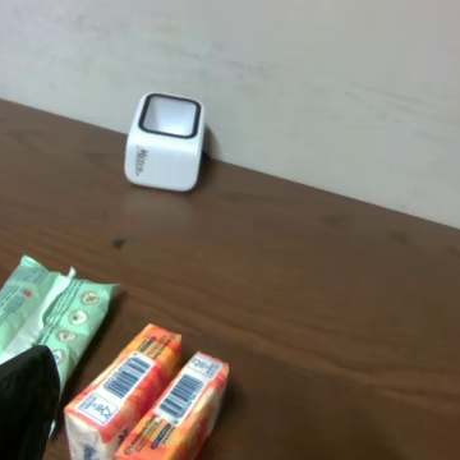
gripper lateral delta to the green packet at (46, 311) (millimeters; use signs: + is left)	147
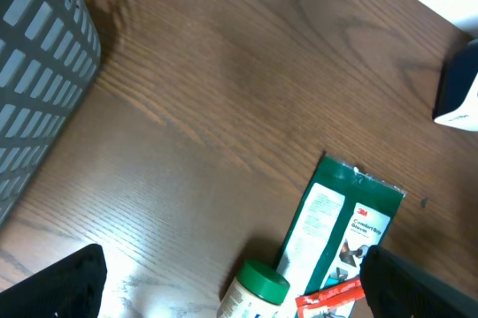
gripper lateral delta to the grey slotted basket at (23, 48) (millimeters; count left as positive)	136
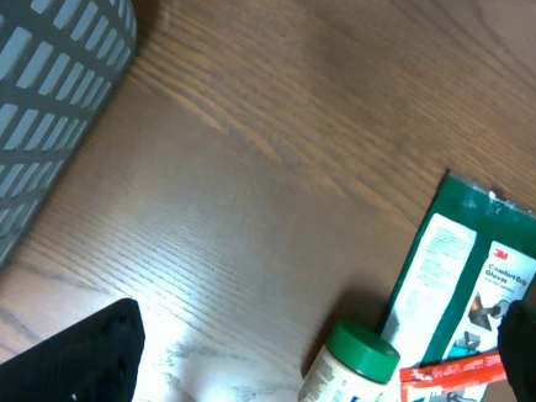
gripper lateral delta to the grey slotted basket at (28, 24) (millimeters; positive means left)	136
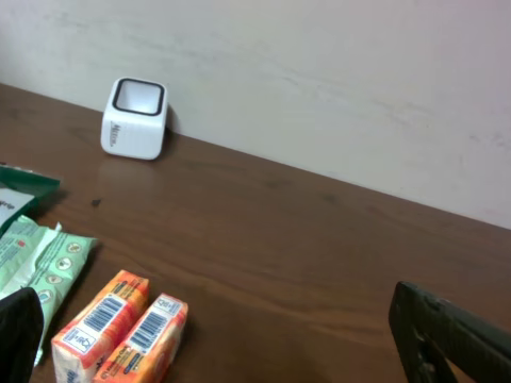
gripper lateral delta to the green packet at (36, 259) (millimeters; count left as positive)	144
